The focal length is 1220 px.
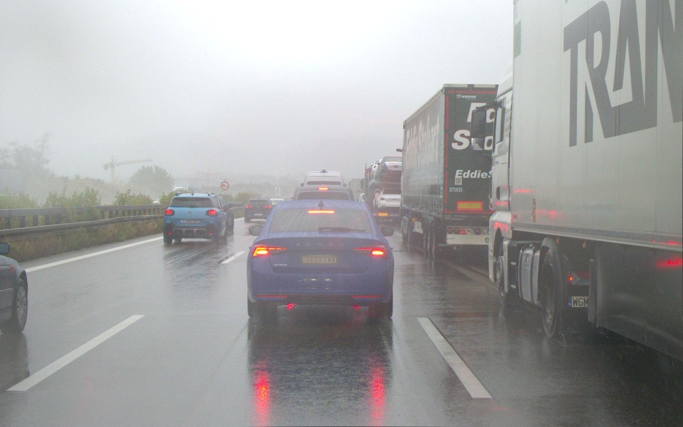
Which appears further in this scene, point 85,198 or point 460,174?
point 85,198

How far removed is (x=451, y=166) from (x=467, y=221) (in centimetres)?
124

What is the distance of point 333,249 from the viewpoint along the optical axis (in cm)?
1380

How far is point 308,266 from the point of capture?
542 inches

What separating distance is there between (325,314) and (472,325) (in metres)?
13.0

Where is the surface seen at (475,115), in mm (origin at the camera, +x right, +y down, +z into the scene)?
(2934, -2008, 26334)

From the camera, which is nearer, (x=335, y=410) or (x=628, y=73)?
(x=628, y=73)

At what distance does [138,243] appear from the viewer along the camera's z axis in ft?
120

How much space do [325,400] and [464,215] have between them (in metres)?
13.1

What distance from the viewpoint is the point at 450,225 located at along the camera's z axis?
26475 millimetres

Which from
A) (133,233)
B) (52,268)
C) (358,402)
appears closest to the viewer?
(358,402)

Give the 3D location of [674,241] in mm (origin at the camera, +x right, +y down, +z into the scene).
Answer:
(2298, 216, 8354)

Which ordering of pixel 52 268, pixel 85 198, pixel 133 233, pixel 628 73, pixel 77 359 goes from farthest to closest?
pixel 133 233 → pixel 85 198 → pixel 52 268 → pixel 77 359 → pixel 628 73

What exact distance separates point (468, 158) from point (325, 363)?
13.3 meters

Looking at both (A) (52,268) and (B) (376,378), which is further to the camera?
(A) (52,268)

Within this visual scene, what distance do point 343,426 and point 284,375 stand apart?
87 cm

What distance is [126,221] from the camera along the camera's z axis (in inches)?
1632

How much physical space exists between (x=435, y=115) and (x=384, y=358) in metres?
13.3

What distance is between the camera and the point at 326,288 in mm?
13736

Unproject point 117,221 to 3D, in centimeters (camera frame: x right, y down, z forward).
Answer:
(-719, 40, 3946)

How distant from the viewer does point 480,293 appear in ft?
86.8

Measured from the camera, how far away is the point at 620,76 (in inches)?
384

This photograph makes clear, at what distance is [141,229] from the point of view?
41942mm
